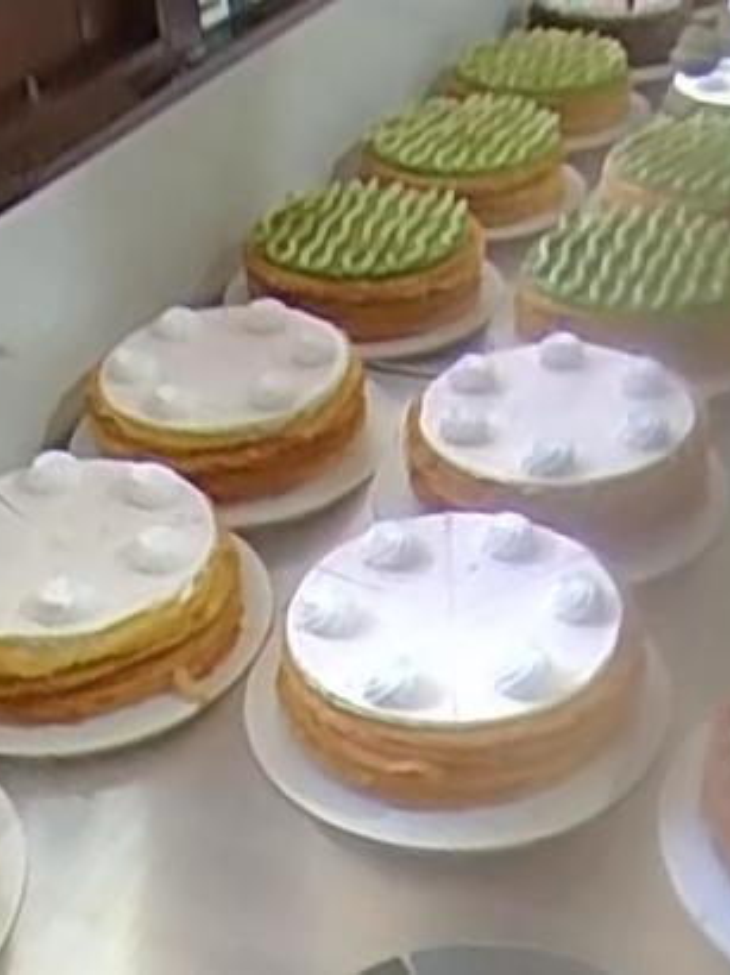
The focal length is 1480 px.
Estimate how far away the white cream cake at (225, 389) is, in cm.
95.6
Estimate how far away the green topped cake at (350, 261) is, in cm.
113.3
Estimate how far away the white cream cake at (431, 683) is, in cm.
73.8
